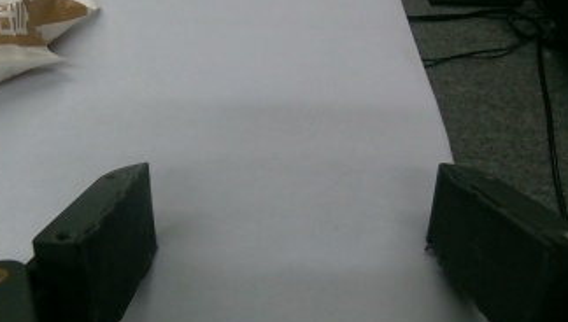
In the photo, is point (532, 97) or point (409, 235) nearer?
point (409, 235)

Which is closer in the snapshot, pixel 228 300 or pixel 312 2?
pixel 228 300

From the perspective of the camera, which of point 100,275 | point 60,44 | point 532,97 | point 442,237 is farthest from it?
point 532,97

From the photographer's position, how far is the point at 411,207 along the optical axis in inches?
4.56

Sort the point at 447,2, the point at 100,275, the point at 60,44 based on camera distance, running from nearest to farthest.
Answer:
the point at 100,275 → the point at 60,44 → the point at 447,2

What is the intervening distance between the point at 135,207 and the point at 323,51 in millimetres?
98

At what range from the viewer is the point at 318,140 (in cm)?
12.6

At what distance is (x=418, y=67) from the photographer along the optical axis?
0.147 meters

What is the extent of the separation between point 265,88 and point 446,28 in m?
1.317

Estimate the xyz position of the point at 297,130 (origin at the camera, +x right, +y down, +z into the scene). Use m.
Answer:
(0.004, -0.010, 0.127)

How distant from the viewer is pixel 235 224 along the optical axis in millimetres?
109

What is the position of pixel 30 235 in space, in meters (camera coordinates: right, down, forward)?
(-0.071, 0.021, 0.102)

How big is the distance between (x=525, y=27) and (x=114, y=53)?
1490mm

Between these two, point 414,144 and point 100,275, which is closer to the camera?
point 100,275

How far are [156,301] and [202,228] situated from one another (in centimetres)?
2.3

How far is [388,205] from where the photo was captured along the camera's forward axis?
0.115 metres

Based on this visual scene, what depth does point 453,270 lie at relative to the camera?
3.39 inches

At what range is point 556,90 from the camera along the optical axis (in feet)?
3.796

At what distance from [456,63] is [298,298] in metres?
1.250

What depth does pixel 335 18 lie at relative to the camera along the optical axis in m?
0.158

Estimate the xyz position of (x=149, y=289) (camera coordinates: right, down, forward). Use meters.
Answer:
(-0.035, 0.034, 0.097)

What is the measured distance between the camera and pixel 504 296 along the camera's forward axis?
0.241 feet
